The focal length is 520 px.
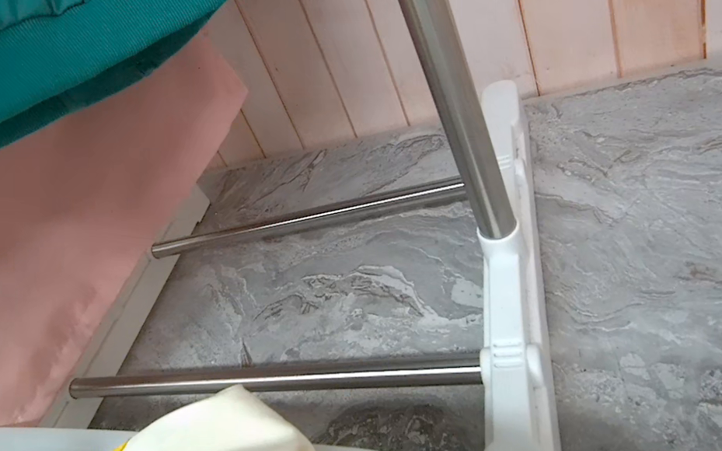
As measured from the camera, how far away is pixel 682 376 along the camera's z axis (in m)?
0.30

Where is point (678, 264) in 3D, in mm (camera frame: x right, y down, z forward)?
(192, 22, 342)

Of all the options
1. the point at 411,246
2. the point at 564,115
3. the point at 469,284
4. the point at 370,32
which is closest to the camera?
the point at 469,284

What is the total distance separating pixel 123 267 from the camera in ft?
1.34

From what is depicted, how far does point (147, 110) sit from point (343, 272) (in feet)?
0.68

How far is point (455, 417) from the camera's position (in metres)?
0.33

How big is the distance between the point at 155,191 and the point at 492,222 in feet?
0.88

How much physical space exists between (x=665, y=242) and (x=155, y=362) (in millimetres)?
419

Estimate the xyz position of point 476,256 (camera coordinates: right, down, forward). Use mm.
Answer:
(85, 21, 409)

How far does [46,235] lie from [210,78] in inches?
6.82

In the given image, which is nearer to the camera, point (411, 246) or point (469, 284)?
point (469, 284)

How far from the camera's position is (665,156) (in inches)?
15.93

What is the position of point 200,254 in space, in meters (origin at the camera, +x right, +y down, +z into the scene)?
(-0.182, 0.030, 0.568)

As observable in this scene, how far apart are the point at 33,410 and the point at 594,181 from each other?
0.44 metres

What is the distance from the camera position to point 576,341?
0.33m

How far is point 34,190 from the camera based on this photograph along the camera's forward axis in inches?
14.20

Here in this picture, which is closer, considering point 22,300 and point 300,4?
point 22,300

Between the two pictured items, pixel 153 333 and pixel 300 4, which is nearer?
pixel 153 333

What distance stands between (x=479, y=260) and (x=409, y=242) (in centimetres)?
6.7

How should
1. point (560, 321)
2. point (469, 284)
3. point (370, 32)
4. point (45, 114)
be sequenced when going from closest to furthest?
point (45, 114), point (560, 321), point (469, 284), point (370, 32)

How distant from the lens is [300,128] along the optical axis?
0.65 m

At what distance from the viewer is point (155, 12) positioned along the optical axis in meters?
0.30

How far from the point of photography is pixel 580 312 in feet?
1.13
